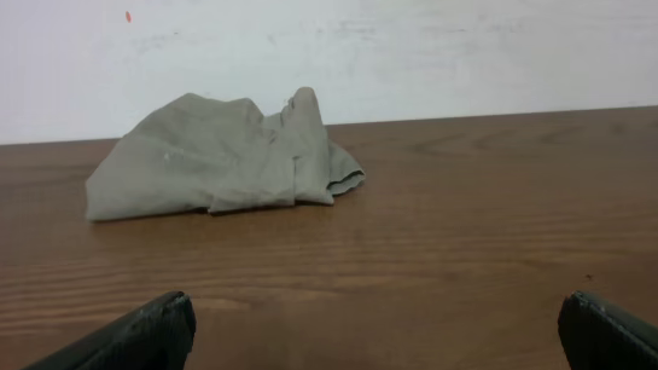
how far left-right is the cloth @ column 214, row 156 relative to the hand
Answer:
Lining my fingers up with the cloth @ column 214, row 156 takes a sideways move of 18.5cm left.
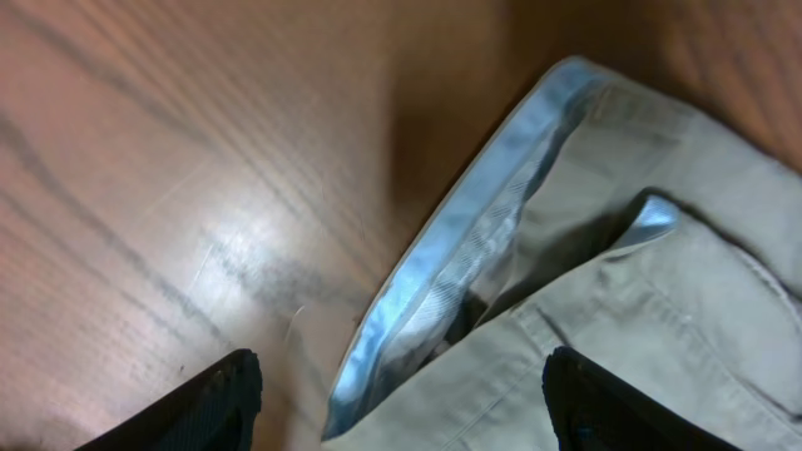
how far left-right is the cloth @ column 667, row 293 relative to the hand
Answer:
Lining my fingers up with the cloth @ column 667, row 293 takes a sideways move of 13.6cm right.
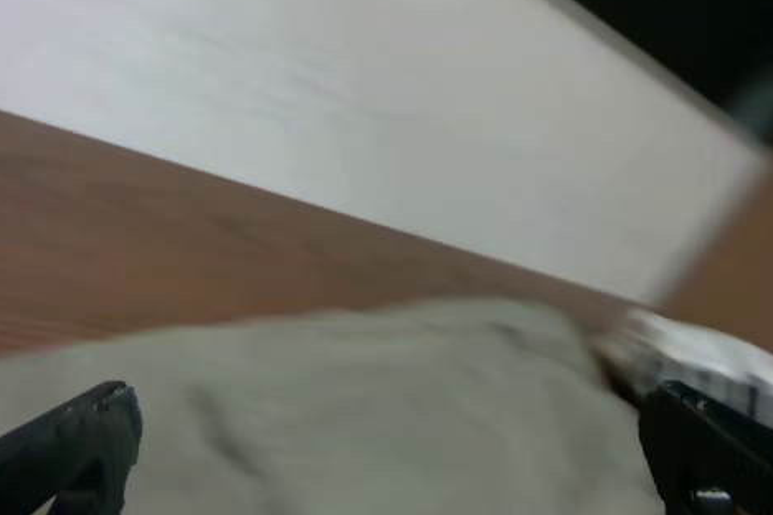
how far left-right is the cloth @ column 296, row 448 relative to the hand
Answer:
Lining my fingers up with the cloth @ column 296, row 448 takes a sideways move of 5.6cm left.
